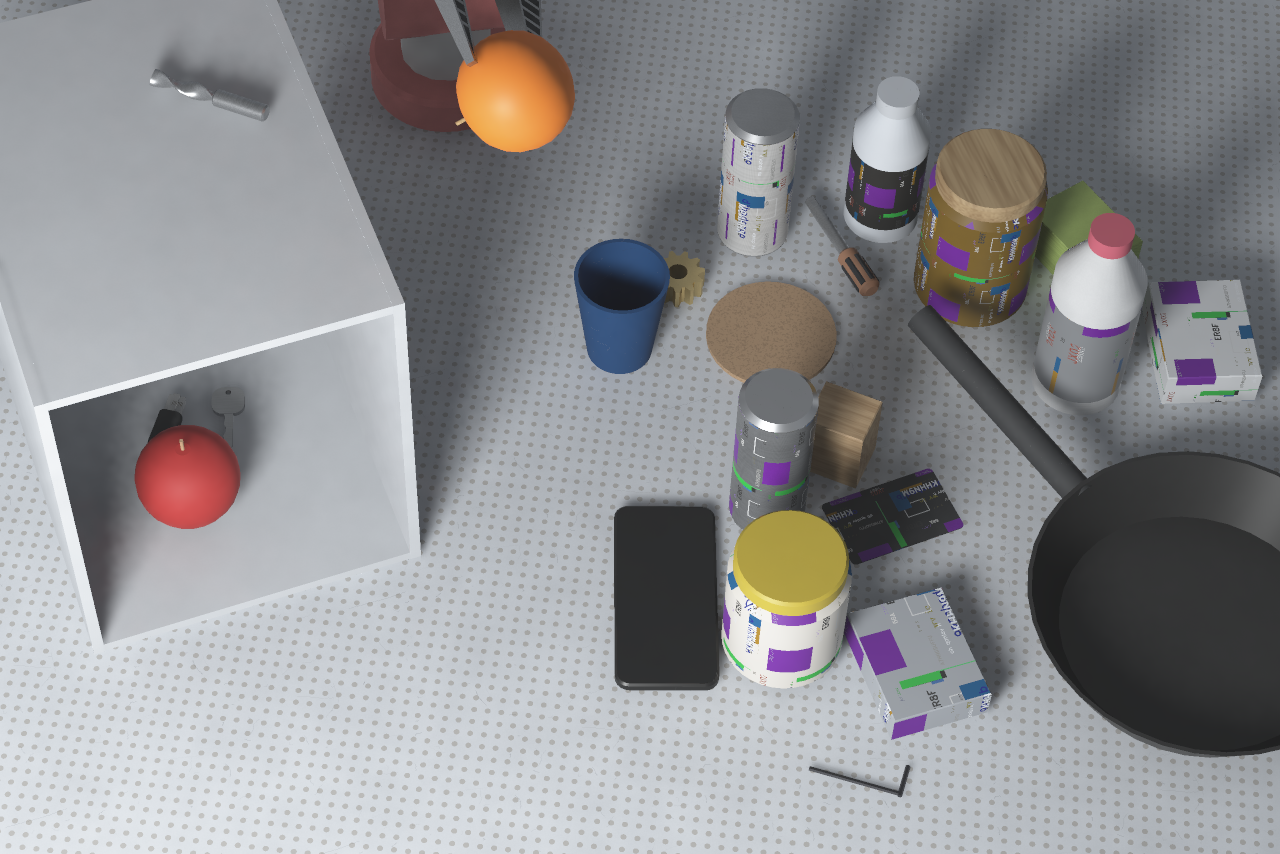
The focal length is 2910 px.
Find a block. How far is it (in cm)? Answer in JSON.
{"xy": [844, 434], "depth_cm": 200.0}
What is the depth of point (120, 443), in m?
2.041
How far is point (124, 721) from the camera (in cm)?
192.1
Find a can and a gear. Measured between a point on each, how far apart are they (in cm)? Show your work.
Can: at (757, 171), depth ≈ 207.9 cm
Gear: at (684, 279), depth ≈ 212.7 cm
Difference in the image plane ≈ 9.1 cm
Depth difference = 212.7 - 207.9 = 4.8 cm
Total distance = √(difference in the image plane² + depth difference²) = √(9.1² + 4.8²) = 10.3 cm
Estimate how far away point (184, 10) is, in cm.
191.0
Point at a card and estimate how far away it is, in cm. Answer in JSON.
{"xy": [892, 516], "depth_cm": 203.0}
